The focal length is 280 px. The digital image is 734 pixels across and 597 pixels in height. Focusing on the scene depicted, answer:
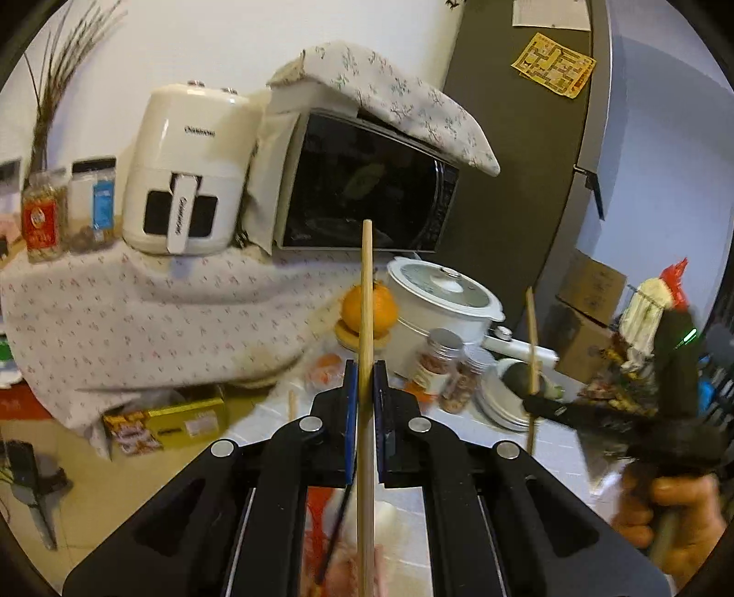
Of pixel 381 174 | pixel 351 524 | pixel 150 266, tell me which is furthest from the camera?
pixel 381 174

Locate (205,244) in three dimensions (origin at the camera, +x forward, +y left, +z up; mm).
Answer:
(430, 282, 94)

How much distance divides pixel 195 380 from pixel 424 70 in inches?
46.03

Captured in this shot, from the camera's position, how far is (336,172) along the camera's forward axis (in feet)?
1.504

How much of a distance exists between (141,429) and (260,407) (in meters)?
0.306

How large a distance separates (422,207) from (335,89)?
1.198 feet

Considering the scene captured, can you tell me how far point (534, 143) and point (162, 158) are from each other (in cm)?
90.0

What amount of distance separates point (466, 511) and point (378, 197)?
0.556m

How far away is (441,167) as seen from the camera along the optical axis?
0.603 m

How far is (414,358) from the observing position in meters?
0.481

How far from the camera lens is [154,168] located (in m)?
0.317

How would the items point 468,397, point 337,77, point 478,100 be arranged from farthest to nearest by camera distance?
point 478,100 → point 468,397 → point 337,77

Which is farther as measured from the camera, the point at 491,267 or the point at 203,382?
the point at 491,267

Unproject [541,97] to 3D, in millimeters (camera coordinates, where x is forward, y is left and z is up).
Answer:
(568, -524, 604)

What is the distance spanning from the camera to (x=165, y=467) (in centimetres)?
40.9

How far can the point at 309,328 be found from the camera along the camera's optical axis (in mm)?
627

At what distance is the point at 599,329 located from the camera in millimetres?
1095

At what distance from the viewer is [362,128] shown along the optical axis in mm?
439

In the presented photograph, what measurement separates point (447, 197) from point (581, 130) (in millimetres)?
471

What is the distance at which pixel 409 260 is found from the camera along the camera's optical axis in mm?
610

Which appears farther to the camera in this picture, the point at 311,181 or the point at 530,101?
the point at 530,101

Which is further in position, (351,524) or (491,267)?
(491,267)

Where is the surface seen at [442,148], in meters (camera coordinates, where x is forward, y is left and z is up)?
(0.553, -0.169, 0.335)
